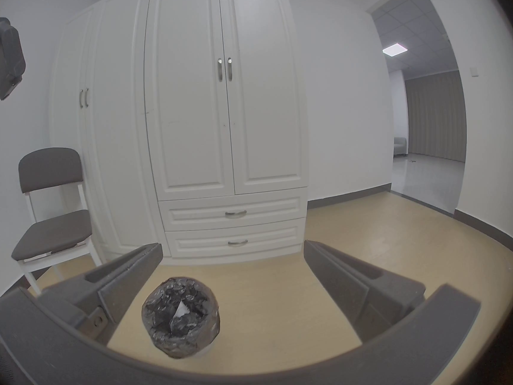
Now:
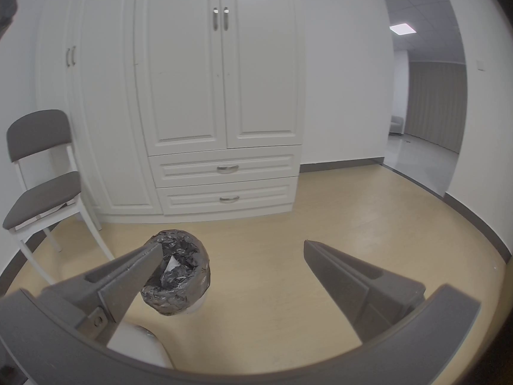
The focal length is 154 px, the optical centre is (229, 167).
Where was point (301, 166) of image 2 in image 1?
[309, 203]
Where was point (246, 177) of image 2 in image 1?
[254, 221]
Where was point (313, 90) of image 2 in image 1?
[315, 127]
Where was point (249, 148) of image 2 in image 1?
[256, 194]
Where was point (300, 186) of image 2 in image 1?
[309, 224]
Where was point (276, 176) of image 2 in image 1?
[284, 218]
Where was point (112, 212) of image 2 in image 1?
[119, 251]
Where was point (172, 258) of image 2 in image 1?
[181, 303]
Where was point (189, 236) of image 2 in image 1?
[199, 283]
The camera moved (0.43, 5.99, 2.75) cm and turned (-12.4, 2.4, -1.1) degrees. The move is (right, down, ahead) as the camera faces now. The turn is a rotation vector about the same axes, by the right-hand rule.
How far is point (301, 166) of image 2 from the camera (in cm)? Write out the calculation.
Match in image 1: (309, 203)
Lens distortion: too large to triangulate
Depth ~ 140.8 cm
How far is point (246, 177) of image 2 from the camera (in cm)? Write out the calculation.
Match in image 1: (254, 221)
Lens distortion: small
Corrected for the turn = (254, 221) rotated by (12.4, -2.4, 1.1) degrees = (246, 186)
Parallax in y = 186 - 177 = 9 px, too small to triangulate
Depth ~ 80.6 cm
